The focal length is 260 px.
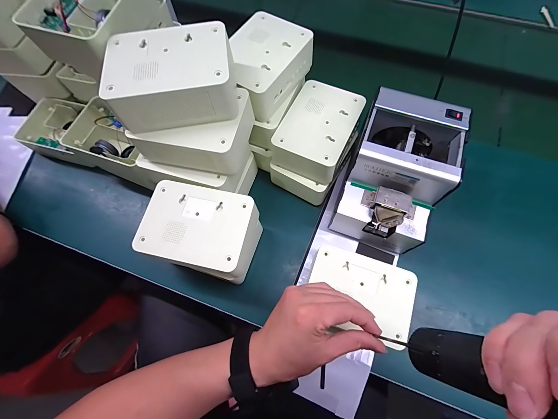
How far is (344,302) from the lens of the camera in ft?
0.852

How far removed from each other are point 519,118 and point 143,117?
2.214 ft

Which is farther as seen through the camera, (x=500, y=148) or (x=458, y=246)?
(x=500, y=148)

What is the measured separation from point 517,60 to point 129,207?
0.894 meters

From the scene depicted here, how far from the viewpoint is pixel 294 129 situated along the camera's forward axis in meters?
0.387

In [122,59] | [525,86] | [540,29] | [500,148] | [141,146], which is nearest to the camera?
[122,59]

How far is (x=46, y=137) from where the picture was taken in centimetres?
49.6

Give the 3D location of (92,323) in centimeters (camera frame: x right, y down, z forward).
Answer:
(-49.0, 29.9, 68.2)

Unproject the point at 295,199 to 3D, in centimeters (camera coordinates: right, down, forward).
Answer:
(3.0, -1.9, 46.8)

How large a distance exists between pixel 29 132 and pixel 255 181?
1.419ft

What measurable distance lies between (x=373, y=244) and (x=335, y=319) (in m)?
0.217

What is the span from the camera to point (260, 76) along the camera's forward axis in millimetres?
351

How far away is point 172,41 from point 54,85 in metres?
0.327

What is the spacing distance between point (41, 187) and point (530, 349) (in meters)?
0.687

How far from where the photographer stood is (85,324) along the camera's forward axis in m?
0.669

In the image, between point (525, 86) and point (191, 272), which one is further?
point (525, 86)

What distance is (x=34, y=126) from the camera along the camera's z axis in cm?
48.5

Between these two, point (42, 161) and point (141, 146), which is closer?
point (141, 146)

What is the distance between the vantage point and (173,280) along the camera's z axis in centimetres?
42.9

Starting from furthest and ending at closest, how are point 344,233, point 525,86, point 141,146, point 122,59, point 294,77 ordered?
point 525,86
point 344,233
point 294,77
point 141,146
point 122,59

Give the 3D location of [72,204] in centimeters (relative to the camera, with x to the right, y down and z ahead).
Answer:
(-37.4, -1.0, 47.2)

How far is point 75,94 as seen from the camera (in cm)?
49.4

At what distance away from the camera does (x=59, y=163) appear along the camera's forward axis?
50.7 centimetres
